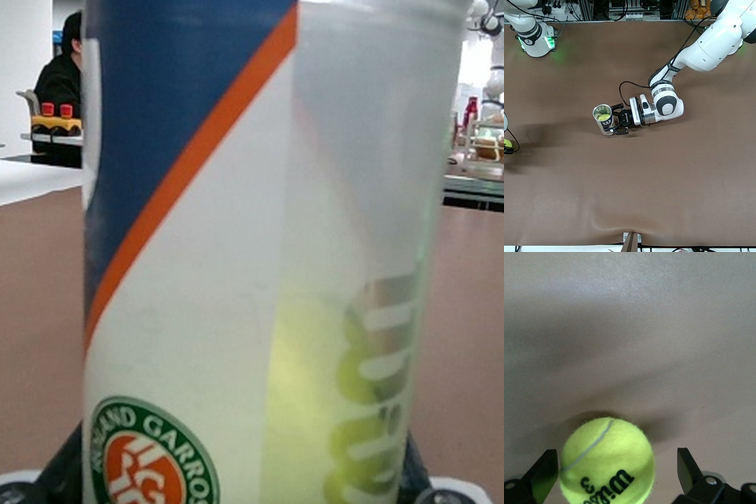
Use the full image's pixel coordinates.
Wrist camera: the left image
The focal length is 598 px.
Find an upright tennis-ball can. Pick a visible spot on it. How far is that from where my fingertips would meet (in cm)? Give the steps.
Where the fingertips would meet: at (245, 460), depth: about 16.4 cm
Upright tennis-ball can: at (269, 260), depth: about 8.9 cm
Ahead = object depth - fingertip depth = 8.9 - 16.4 = -7.5 cm
Right of the fingertips: about 0.8 cm
Down from the fingertips: about -5.9 cm
Distance = sqrt(ahead^2 + right^2 + down^2) = sqrt((-7.5)^2 + 0.8^2 + (-5.9)^2) = 9.6 cm
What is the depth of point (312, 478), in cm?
9.9
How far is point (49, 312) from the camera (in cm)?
47.6
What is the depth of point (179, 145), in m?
0.087
